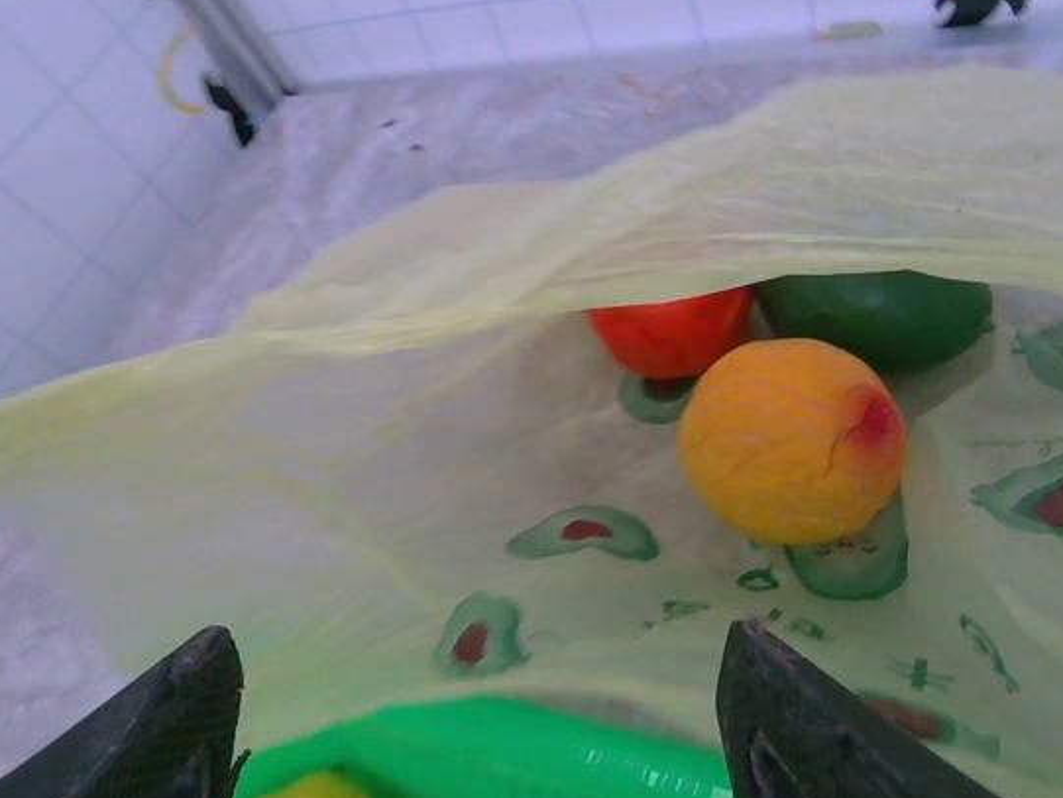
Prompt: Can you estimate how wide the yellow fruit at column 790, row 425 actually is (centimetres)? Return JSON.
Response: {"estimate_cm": 6.8}

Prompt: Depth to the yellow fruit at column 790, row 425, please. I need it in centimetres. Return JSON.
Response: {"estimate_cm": 24.0}

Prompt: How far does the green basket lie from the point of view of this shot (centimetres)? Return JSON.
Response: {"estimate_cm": 20.1}

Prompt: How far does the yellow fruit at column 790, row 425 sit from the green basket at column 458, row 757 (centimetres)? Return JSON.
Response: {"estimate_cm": 14.0}

